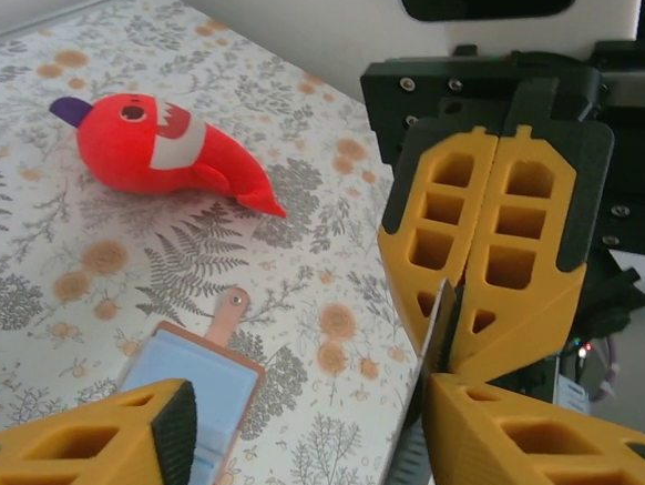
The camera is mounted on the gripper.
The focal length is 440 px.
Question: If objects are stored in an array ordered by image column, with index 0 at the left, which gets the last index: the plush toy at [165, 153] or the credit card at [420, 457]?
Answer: the credit card

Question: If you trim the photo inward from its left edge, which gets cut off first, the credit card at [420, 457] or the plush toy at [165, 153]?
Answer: the plush toy

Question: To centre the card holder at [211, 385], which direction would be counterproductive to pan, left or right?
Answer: right

